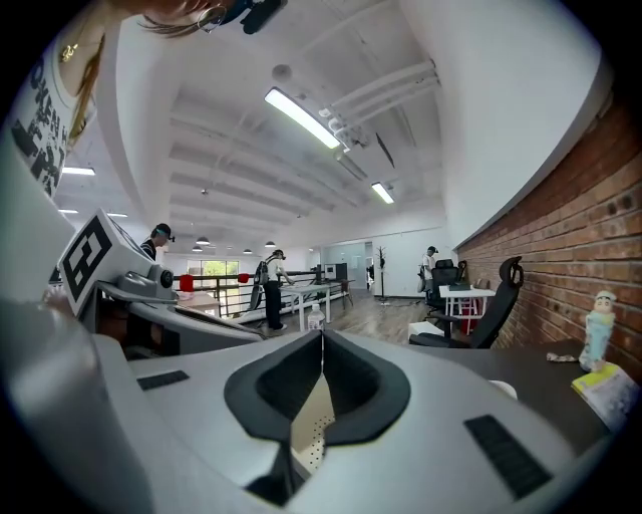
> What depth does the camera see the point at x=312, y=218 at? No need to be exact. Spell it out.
six hundred seventy-three centimetres
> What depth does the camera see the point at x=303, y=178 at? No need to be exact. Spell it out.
three hundred sixty-three centimetres
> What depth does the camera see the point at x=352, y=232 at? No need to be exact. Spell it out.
five hundred seventy-one centimetres
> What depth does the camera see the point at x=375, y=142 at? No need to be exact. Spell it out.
one hundred eighty centimetres
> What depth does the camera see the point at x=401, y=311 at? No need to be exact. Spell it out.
three hundred twenty-seven centimetres
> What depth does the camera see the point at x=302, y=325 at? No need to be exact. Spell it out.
two hundred forty-seven centimetres
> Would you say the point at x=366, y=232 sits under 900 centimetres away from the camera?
yes
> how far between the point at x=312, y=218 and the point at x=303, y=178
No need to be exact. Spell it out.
three hundred eleven centimetres
